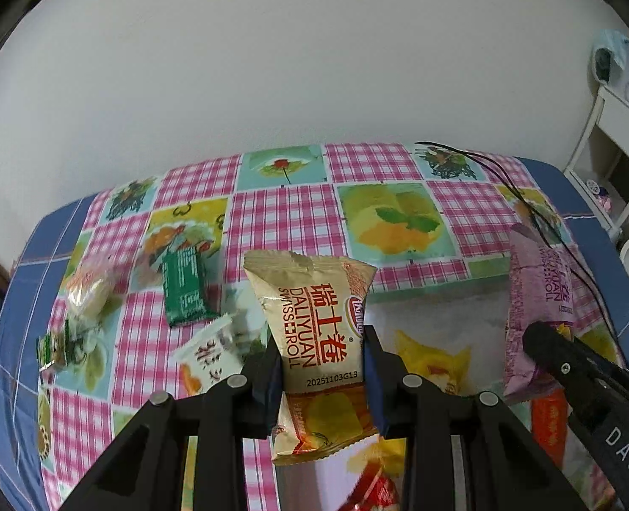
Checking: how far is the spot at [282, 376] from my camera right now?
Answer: It's 3.7 in away.
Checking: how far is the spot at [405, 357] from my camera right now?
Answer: It's 6.2 in away.
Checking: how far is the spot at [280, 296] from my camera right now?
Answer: It's 4.0 in away.
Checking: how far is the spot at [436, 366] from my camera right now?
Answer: It's 5.6 in away.
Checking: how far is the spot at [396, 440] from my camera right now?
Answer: It's 5.0 in away.
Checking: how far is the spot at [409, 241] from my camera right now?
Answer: It's 10.0 in away.
